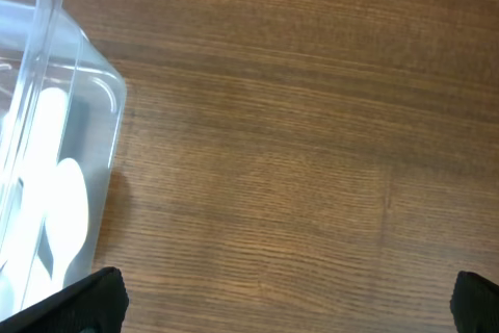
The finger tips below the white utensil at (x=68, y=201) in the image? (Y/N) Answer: Y.
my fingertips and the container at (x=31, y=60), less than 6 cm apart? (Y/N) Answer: N.
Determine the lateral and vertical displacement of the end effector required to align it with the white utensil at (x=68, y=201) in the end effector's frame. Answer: 13.1 cm to the left, 3.3 cm down.
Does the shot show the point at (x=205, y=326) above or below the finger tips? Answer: Below.
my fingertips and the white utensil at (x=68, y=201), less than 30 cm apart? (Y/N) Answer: Y.
